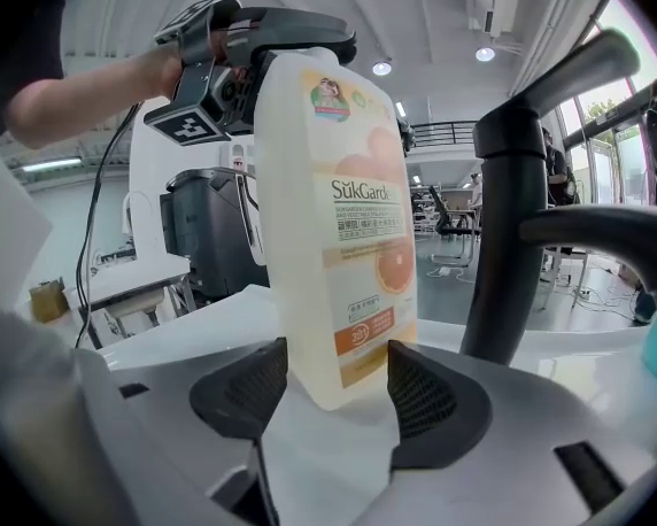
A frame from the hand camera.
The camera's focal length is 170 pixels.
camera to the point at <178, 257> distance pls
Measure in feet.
2.2

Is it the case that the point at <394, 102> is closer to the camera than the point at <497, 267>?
No

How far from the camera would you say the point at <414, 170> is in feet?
17.9

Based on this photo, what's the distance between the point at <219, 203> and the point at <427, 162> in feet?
20.0

